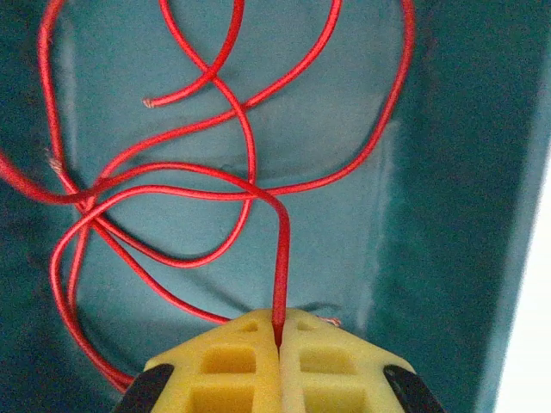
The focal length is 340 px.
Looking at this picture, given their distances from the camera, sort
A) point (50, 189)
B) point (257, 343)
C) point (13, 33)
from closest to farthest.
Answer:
point (257, 343)
point (13, 33)
point (50, 189)

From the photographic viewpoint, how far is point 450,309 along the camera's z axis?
103 millimetres

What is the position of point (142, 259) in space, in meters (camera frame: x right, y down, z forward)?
(-0.057, 0.023, 0.146)

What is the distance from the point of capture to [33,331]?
0.132 meters

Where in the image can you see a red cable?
[281,258]

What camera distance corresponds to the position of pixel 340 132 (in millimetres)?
137

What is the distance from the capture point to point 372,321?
14.7cm

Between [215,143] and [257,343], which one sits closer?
[257,343]

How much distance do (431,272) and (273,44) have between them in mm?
102

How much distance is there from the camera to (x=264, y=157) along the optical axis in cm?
13.9

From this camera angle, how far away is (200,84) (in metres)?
0.131

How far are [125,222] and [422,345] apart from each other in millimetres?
124

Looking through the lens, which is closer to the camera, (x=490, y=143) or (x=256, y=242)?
(x=490, y=143)

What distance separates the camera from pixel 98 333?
151mm

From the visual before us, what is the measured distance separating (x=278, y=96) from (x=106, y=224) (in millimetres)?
88

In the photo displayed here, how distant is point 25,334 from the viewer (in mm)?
129

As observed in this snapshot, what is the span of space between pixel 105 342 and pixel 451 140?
16.2cm

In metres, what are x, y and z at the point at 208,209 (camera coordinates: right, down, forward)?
(-0.027, 0.001, 0.142)
